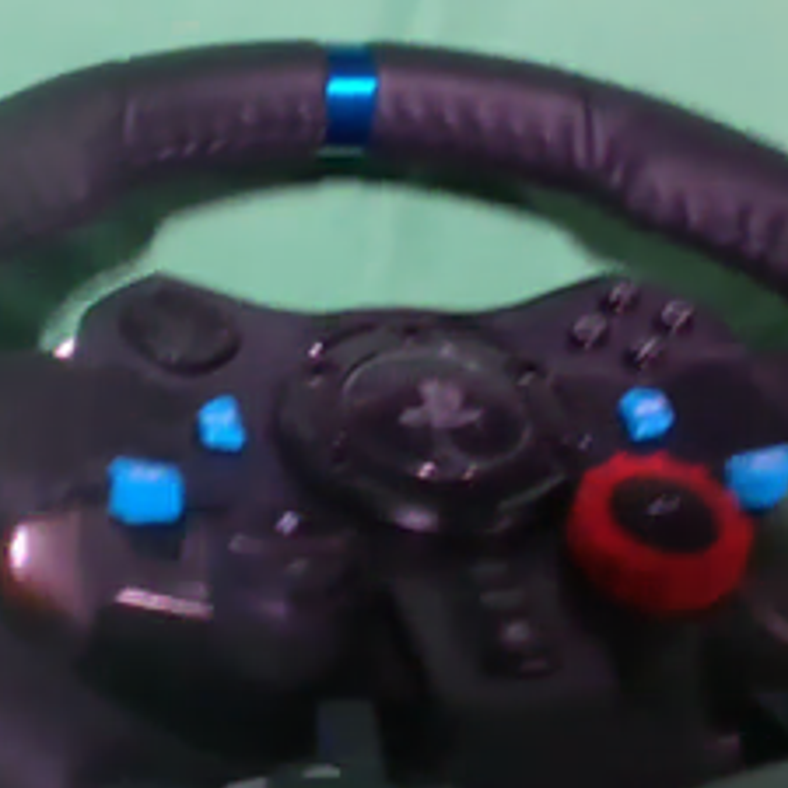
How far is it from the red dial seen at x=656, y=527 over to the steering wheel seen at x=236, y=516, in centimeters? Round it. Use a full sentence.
The segment joining the red dial seen at x=656, y=527 and the steering wheel seen at x=236, y=516 has a length of 8 centimeters.

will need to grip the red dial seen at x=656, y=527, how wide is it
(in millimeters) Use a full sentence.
The real width of the red dial seen at x=656, y=527 is roughly 34 millimeters.

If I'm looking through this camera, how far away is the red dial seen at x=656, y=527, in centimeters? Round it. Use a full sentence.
The distance from the camera to the red dial seen at x=656, y=527 is 31 centimeters.

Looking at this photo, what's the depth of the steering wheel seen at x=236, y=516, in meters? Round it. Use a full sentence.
The camera sees the steering wheel seen at x=236, y=516 at a depth of 0.31 meters.

